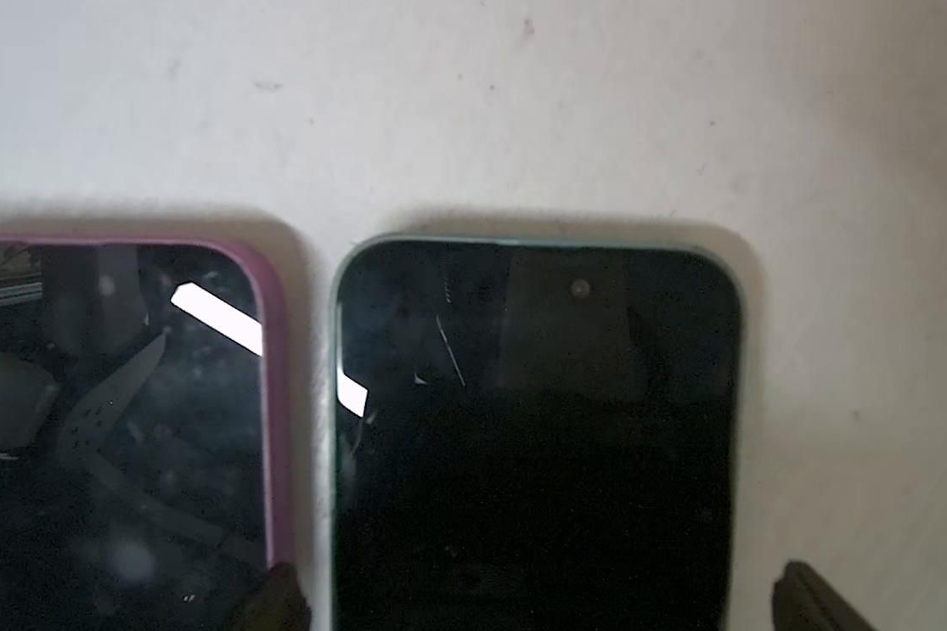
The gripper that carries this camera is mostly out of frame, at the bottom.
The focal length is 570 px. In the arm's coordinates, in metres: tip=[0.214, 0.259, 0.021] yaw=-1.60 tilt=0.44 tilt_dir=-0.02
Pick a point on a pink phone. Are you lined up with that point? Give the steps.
Pink phone: at (76, 480)
Spot straight below the gripper: (535, 570)
Gap right in the image ≈ -0.084 m
Gap up in the image ≈ 0.015 m
Image right, in the arm's axes = (cos(yaw), sin(yaw)) = (cos(-1.60), sin(-1.60)) = (-0.029, -1.000)
Image up, in the arm's axes = (-sin(yaw), cos(yaw)) = (1.000, -0.029)
Move = gap right × image right + gap up × image up = -0.084 × (-0.029, -1.000) + 0.015 × (1.000, -0.029) = (0.017, 0.084) m
Goal = tip + move = (0.214, 0.259) + (0.017, 0.084) = (0.231, 0.343) m
Length of the move = √(0.017² + 0.084²) = 0.086 m
Lined up (within 0.02 m)? 0.086 ≥ 0.02, so no
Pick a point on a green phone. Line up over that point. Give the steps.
Green phone: at (536, 480)
Spot straight below the gripper: (535, 570)
Gap right in the image ≈ 0.000 m
Gap up in the image ≈ 0.016 m
Image right, in the arm's axes = (cos(yaw), sin(yaw)) = (cos(-1.60), sin(-1.60)) = (-0.029, -1.000)
Image up, in the arm's axes = (-sin(yaw), cos(yaw)) = (1.000, -0.029)
Move = gap right × image right + gap up × image up = 0.000 × (-0.029, -1.000) + 0.016 × (1.000, -0.029) = (0.016, 0.000) m
Goal = tip + move = (0.214, 0.259) + (0.016, 0.000) = (0.230, 0.259) m
Length of the move = √(0.016² + 0.000²) = 0.016 m
Lined up before the move (within 0.02 m)? 0.016 < 0.02, so yes
